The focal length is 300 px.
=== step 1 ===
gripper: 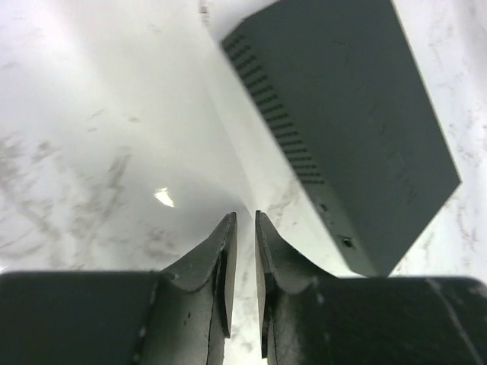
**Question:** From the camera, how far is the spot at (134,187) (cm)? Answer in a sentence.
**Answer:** In camera coordinates, the spot at (134,187) has a depth of 13.2 cm.

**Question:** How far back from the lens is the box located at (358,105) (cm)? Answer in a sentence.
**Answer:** From the viewpoint of this photo, the box located at (358,105) is 15.8 cm away.

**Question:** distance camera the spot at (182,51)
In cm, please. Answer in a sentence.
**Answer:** The z-distance from the camera to the spot at (182,51) is 13.9 cm.

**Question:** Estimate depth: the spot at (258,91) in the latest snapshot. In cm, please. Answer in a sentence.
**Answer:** Measured from the camera, the spot at (258,91) in the latest snapshot is 14.7 cm away.

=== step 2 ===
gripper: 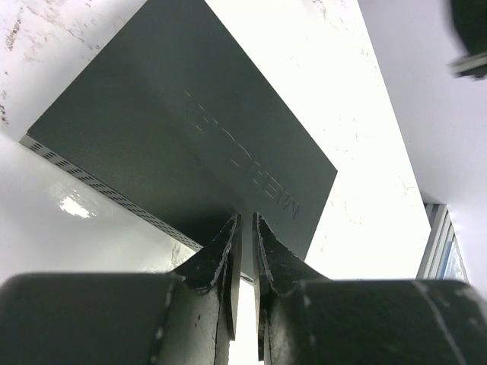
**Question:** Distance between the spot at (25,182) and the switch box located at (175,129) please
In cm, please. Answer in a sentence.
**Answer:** From the spot at (25,182) to the switch box located at (175,129) it is 6.2 cm.

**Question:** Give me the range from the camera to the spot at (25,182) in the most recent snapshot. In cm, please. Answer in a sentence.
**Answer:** Seen from the camera, the spot at (25,182) in the most recent snapshot lies at a depth of 11.5 cm.

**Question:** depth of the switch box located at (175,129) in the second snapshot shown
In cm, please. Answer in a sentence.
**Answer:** From the lens, the switch box located at (175,129) in the second snapshot shown is about 13.1 cm away.

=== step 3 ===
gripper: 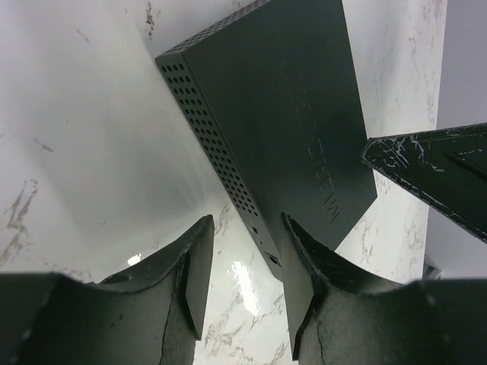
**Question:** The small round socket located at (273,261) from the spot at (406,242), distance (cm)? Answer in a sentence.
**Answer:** The estimated distance from the spot at (406,242) to the small round socket located at (273,261) is 25.8 cm.

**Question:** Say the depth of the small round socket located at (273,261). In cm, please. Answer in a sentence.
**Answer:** The small round socket located at (273,261) is at a depth of 18.5 cm.

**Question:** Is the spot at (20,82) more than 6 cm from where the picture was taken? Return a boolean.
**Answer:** true

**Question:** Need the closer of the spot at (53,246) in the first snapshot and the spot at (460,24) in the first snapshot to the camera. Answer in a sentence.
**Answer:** Of the two, the spot at (53,246) in the first snapshot and the spot at (460,24) in the first snapshot, the one nearest the camera is the spot at (53,246) in the first snapshot.

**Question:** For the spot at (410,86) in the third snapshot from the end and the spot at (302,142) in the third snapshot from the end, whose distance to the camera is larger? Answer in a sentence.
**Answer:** Of the spot at (410,86) in the third snapshot from the end and the spot at (302,142) in the third snapshot from the end, the camera is farther from the spot at (410,86) in the third snapshot from the end.

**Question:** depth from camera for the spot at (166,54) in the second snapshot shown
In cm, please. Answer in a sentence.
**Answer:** The depth of the spot at (166,54) in the second snapshot shown is 12.8 cm.

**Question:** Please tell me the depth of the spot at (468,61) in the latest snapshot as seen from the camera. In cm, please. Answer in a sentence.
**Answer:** Along the camera's viewing axis, the spot at (468,61) in the latest snapshot is 35.0 cm out.

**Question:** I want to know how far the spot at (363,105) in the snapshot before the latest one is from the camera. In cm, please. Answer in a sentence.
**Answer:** Relative to the camera, the spot at (363,105) in the snapshot before the latest one sits at a depth of 30.2 cm.

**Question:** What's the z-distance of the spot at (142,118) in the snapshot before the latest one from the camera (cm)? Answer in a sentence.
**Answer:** In camera coordinates, the spot at (142,118) in the snapshot before the latest one has a depth of 12.1 cm.

